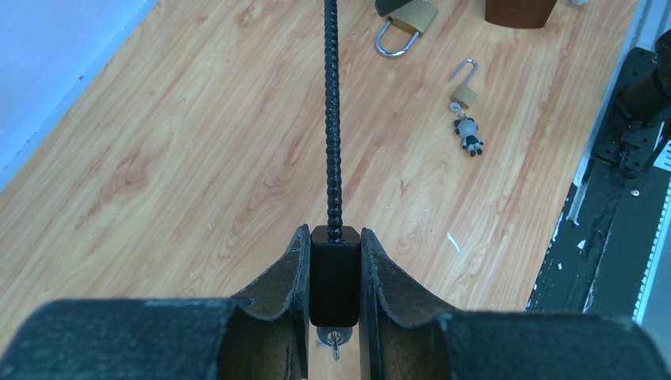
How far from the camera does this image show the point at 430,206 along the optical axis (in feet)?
1.52

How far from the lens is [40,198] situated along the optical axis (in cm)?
47.7

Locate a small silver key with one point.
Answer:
[334,342]

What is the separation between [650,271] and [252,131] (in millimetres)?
563

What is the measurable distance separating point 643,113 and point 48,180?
0.84 metres

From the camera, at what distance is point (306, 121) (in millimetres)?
502

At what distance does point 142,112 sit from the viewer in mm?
512

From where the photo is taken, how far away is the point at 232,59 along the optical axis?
534 millimetres

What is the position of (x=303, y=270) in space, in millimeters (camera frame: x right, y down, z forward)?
(-11, 22, 97)

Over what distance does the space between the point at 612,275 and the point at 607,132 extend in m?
0.20

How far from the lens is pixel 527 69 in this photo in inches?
20.45

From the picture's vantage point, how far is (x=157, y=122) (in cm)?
50.6

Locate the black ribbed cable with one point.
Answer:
[332, 119]

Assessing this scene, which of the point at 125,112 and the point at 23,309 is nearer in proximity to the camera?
the point at 23,309

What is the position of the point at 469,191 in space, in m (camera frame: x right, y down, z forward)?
(0.175, -0.003, 0.468)

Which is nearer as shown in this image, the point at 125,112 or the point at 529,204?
the point at 529,204

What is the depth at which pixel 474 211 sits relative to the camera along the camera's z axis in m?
0.46

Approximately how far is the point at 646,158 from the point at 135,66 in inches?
30.01

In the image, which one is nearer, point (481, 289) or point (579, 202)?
point (481, 289)
